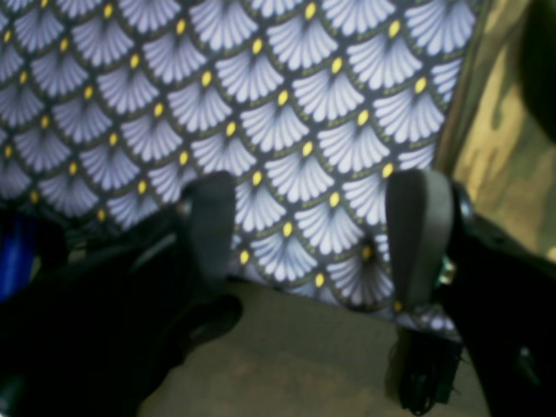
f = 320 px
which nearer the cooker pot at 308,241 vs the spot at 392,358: Not in this picture.
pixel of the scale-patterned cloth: 227,104
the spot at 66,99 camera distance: 7.1 inches.
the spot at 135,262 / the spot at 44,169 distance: 6.0 inches.
